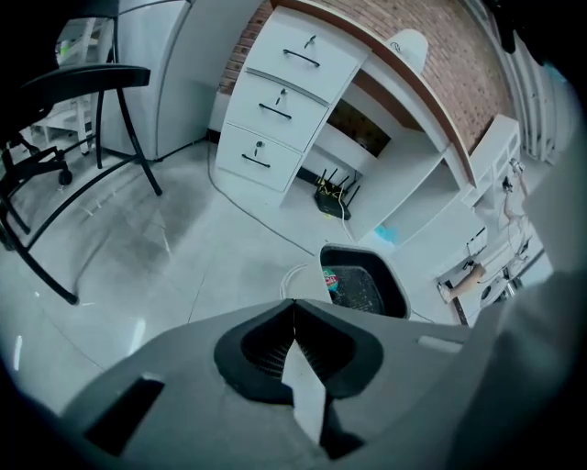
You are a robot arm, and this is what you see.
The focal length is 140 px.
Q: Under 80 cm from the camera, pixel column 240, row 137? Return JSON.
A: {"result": true}
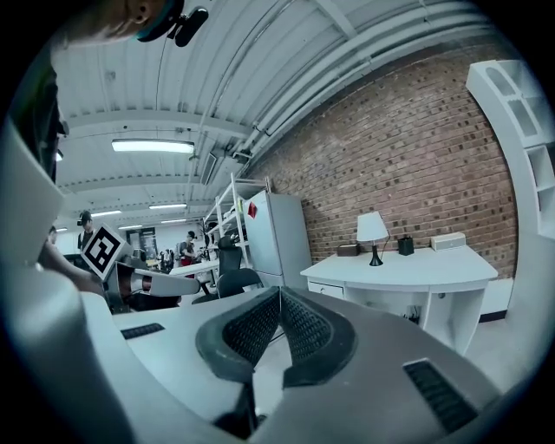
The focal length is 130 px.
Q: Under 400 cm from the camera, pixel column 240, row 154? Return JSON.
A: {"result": true}
